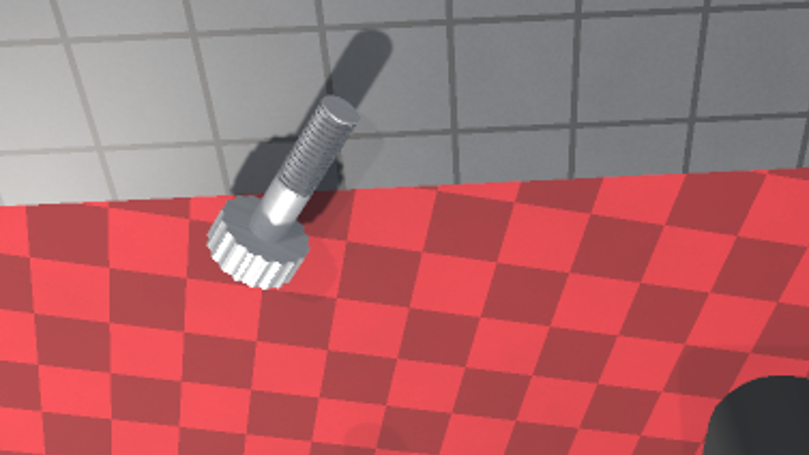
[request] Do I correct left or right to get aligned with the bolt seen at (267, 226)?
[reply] Confirmed: left.
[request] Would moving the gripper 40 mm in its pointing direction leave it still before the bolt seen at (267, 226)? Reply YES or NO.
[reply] YES
